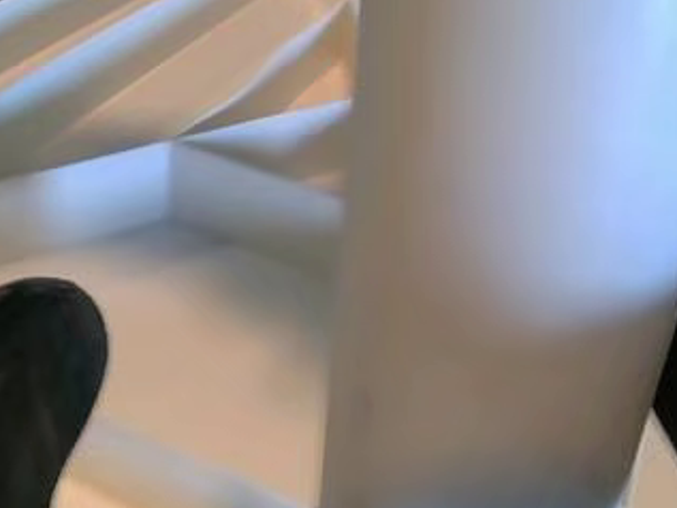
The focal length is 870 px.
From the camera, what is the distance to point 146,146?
277 mm

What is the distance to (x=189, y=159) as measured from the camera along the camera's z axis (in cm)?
27.6

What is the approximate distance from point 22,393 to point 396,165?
0.127 feet

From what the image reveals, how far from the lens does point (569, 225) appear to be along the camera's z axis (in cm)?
7.1

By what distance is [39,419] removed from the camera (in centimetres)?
7.9

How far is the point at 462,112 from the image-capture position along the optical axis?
69 mm

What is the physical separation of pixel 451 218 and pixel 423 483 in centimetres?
2.7

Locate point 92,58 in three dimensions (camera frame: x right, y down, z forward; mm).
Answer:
(-98, -77, 336)

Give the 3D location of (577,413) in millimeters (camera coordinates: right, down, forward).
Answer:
(22, 14, 80)

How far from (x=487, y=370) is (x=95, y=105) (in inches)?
10.92

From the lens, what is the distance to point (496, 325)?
0.075 meters

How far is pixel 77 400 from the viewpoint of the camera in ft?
0.285

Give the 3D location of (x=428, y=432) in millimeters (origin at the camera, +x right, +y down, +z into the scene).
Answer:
(8, 16, 80)

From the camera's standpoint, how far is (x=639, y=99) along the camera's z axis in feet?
0.223

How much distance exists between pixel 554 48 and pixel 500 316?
23mm

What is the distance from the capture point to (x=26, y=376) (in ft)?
0.251
